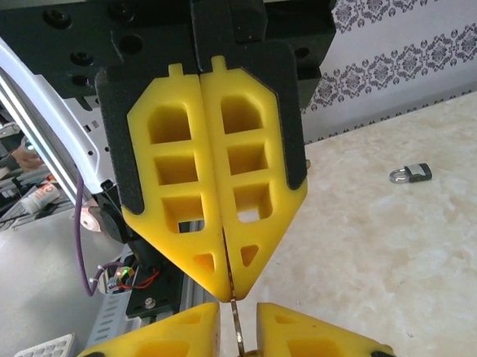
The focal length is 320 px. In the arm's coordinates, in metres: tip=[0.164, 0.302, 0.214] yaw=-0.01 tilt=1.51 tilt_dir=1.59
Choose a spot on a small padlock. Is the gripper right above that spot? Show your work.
Small padlock: pixel (409, 172)
Going straight down, the gripper lands at: (239, 319)
Error right in the image ≈ 0.197 m
Error up in the image ≈ 0.340 m
Image right, in the arm's axes = (cos(yaw), sin(yaw)) = (cos(-0.01), sin(-0.01)) = (1.000, -0.010)
Image up, in the arm's axes = (-sin(yaw), cos(yaw)) = (0.010, 1.000)
Move = error right × image right + error up × image up = 0.197 × (1.000, -0.010) + 0.340 × (0.010, 1.000) = (0.200, 0.338) m
Goal = tip + move = (0.164, 0.302) + (0.200, 0.338) = (0.364, 0.640) m
Length of the move = √(0.200² + 0.338²) = 0.393 m
Lined up (within 0.02 m)? 0.393 ≥ 0.02, so no
